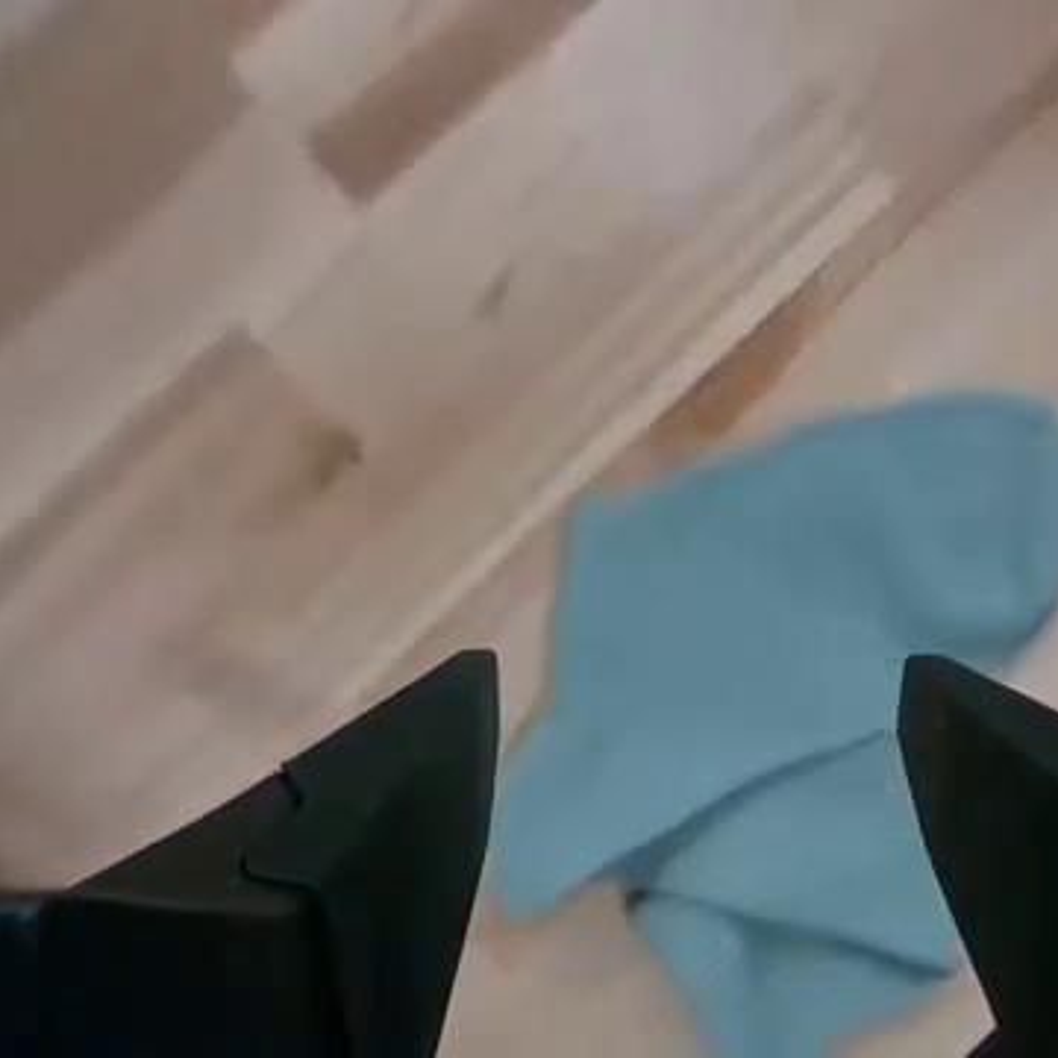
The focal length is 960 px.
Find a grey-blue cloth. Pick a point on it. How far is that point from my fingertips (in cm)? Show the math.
Where the fingertips would meet: at (697, 705), depth ≈ 11.0 cm
Grey-blue cloth: at (868, 545), depth ≈ 27.5 cm
Forward = object depth − fingertip depth = 27.5 − 11.0 = 16.5 cm
Right of the fingertips ≈ 6.5 cm
Down from the fingertips ≈ -1.7 cm
Straight-line distance = √(forward² + right² + down²) = √(16.5² + 6.5² + (-1.7)²) = 17.8 cm
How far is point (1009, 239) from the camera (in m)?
0.275
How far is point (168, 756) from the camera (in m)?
0.252
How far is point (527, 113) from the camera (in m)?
0.241
